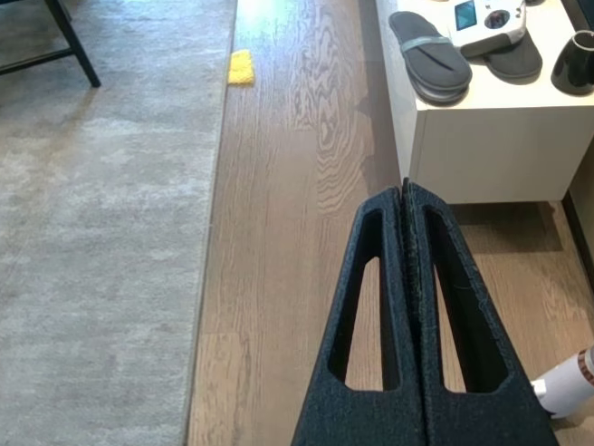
camera range to pixel 23,21: 6.6 ft
distance camera to pixel 197,371: 4.1 ft
camera range to pixel 224,16: 6.5 ft
pixel 574,92 depth: 3.7 ft
